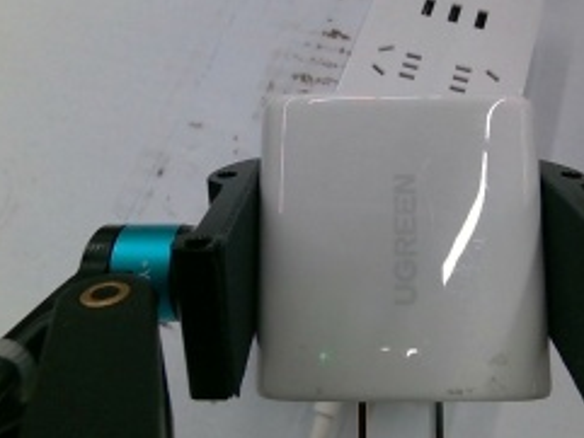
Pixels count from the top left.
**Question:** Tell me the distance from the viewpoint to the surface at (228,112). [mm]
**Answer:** 286 mm from the camera.

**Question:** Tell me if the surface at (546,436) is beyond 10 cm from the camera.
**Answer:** yes

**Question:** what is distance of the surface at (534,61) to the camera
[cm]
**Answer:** 27.8 cm, roughly.

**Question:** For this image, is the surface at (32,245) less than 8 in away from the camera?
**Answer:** no

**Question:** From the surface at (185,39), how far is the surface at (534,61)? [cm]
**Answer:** Estimated: 20.0 cm.

